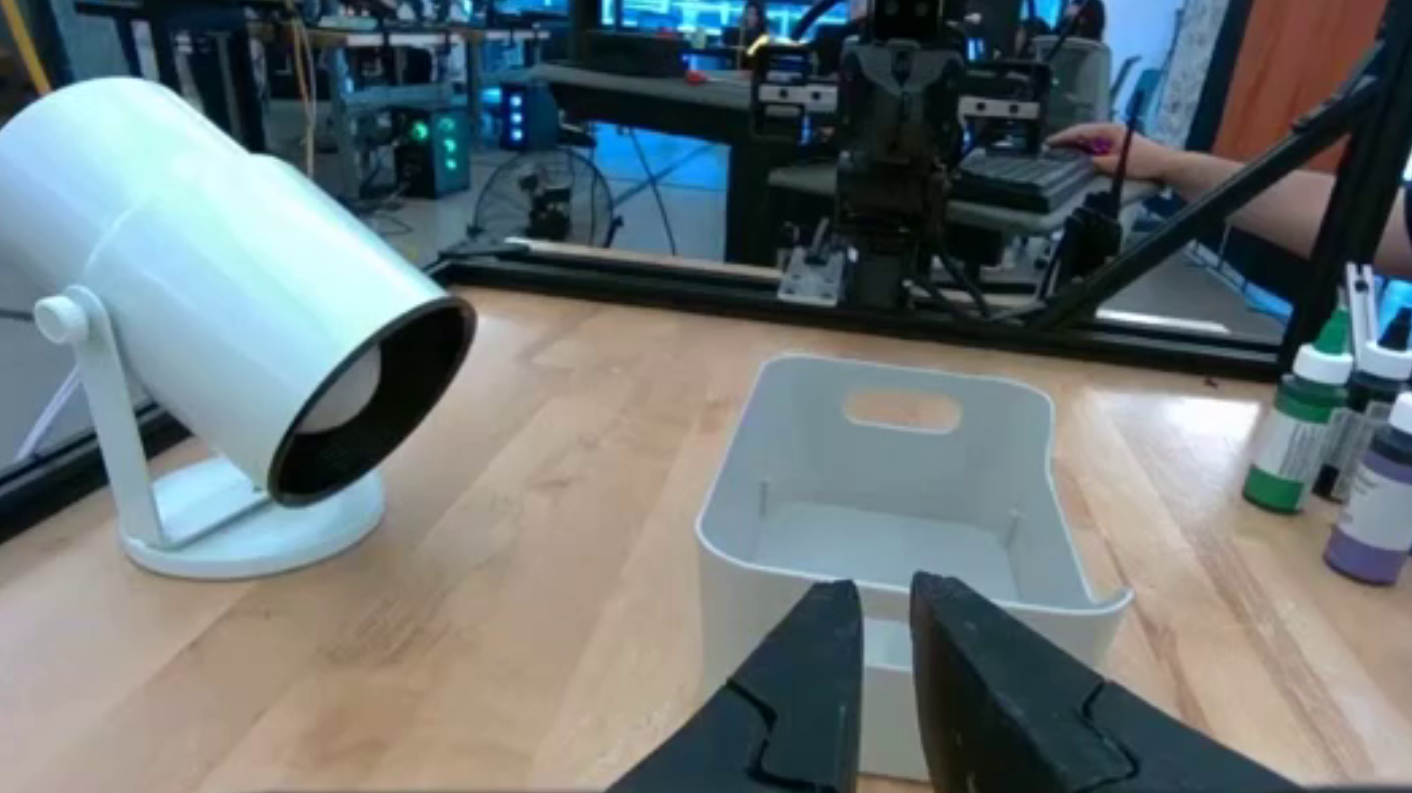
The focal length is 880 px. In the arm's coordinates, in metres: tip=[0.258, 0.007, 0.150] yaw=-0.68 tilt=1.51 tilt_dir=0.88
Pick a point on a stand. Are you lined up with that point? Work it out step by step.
Stand: pixel (201, 276)
Going straight down, the gripper lands: below the picture
Offset right in the picture ≈ -0.224 m
Offset up in the picture ≈ 0.218 m
Picture right, in the arm's axes = (cos(yaw), sin(yaw)) = (cos(-0.68), sin(-0.68)) = (0.778, -0.629)
Picture up, in the arm's axes = (-sin(yaw), cos(yaw)) = (0.629, 0.778)
Move = offset right × picture right + offset up × picture up = -0.224 × (0.778, -0.629) + 0.218 × (0.629, 0.778) = (-0.037, 0.310) m
Goal = tip + move = (0.258, 0.007) + (-0.037, 0.310) = (0.221, 0.317) m
Length of the move = √((-0.037)² + 0.310²) = 0.312 m
Lined up (within 0.02 m)? 0.312 ≥ 0.02, so no
